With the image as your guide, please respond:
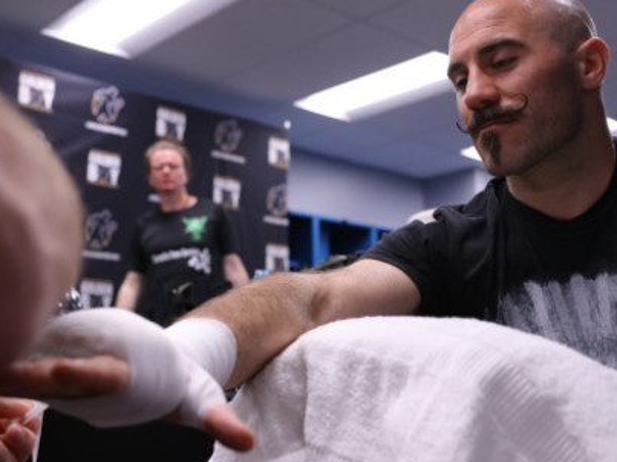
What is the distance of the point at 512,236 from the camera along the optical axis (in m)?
1.31

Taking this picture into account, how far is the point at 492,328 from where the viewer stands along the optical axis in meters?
0.64

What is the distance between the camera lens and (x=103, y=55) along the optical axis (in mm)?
4233

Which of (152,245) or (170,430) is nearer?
(170,430)

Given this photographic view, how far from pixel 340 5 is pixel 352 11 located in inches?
3.8

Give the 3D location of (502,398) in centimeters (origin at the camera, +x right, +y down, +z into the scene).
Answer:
(15, 13, 58)

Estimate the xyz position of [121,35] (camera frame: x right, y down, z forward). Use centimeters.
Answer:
(-106, -111, 404)

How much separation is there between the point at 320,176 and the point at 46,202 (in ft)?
20.6

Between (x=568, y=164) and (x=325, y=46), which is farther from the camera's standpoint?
(x=325, y=46)

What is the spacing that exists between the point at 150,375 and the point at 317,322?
531mm

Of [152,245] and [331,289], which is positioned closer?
[331,289]

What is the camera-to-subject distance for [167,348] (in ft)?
1.76

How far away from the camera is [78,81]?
12.9 ft

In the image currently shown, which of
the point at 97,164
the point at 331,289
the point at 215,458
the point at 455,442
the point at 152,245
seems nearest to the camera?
the point at 455,442

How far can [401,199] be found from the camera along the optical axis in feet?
24.5

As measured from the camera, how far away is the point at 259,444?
0.70 meters

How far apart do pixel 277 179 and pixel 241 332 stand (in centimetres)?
414

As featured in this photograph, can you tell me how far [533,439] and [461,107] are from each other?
93cm

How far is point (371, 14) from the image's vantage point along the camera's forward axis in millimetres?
3895

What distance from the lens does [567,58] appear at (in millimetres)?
1409

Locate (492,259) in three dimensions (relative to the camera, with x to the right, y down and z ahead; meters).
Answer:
(0.31, 0.05, 1.29)

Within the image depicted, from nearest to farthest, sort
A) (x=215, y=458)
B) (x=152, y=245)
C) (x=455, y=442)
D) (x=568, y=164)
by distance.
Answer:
(x=455, y=442) → (x=215, y=458) → (x=568, y=164) → (x=152, y=245)

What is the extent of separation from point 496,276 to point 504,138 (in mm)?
250
